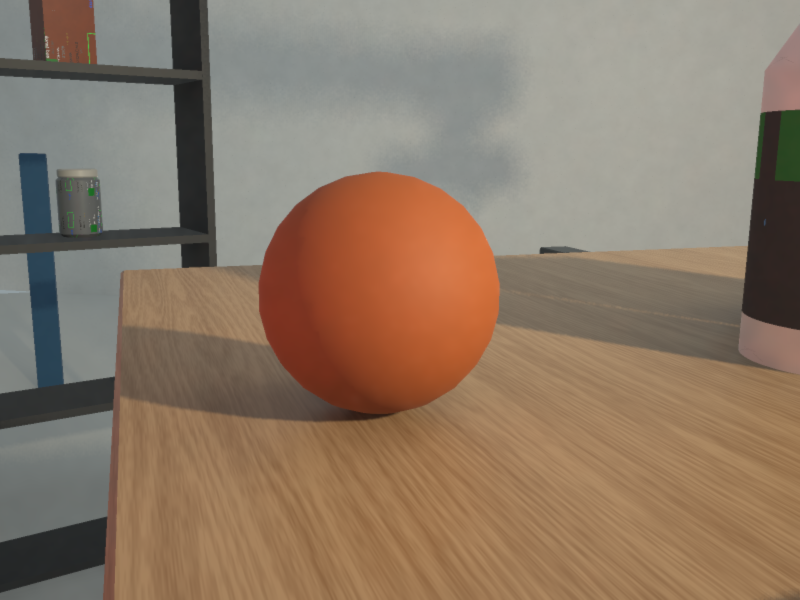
Operator: Would the surface at (x=254, y=344) be farther from the viewpoint than the ball @ (x=379, y=293)? Return a boolean.
Robot: true
Operator: Depth of the surface at (x=612, y=111) from the viewer? No need to be exact. Say it as you would aloud.
Robot: one hundred thirty-eight inches
Operator: Which is closest to the camera between the surface at (x=798, y=278) and the surface at (x=290, y=191)?
Robot: the surface at (x=798, y=278)
Operator: Check whether the distance from the camera to the surface at (x=71, y=134) exceeds 120 inches. Return a boolean.
Robot: true
Operator: distance camera the surface at (x=733, y=254)
No need to be exact. Say it as you would aloud.
Robot: twenty-two inches
Operator: Find the distance between the surface at (x=414, y=378) and the camera. No need to be exact. Say it as you would aloud.
Robot: eight inches
Operator: Estimate the true distance between the surface at (x=612, y=111) and the ball @ (x=379, y=293). No need to be exact. Say it as you would aloud.
Robot: one hundred forty inches
